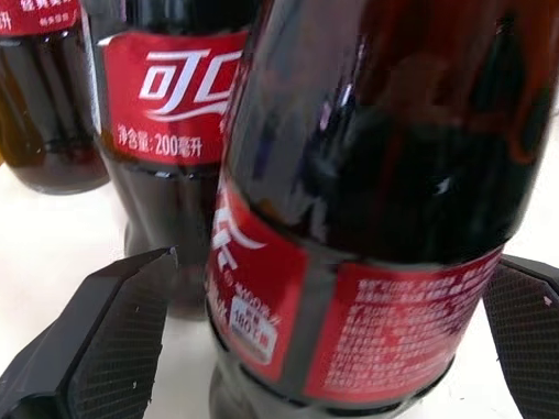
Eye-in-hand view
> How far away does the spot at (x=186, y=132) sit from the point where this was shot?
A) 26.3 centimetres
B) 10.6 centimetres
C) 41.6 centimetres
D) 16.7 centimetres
B
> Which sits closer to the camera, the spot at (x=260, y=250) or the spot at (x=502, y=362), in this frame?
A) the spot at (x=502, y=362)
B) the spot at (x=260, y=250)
B
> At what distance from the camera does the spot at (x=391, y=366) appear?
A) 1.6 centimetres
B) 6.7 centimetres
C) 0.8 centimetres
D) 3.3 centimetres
B
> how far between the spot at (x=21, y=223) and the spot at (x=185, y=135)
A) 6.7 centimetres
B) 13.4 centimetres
B
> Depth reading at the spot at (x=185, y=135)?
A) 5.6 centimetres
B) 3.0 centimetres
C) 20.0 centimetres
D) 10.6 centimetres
D
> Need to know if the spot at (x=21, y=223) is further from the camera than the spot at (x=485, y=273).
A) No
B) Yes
B
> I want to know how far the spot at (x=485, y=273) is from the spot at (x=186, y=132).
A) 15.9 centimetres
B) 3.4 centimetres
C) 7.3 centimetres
C
